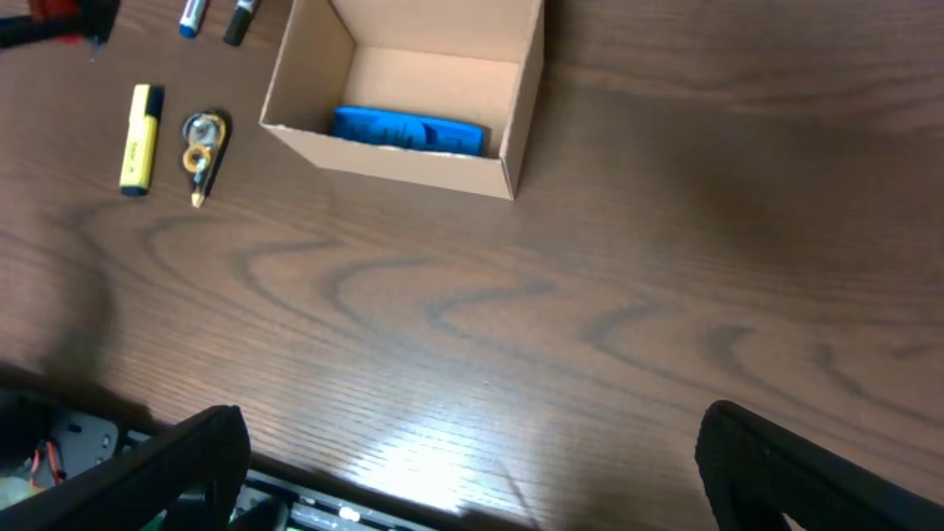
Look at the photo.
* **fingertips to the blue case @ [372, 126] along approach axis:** 0.36 meters.
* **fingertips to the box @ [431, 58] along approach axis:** 0.42 meters.
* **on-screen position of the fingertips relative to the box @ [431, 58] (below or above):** Below.
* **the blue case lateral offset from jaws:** Left: 0.09 meters.
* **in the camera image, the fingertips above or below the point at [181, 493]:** Above.
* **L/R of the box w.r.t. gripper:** Left.
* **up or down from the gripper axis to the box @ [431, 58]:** Up.
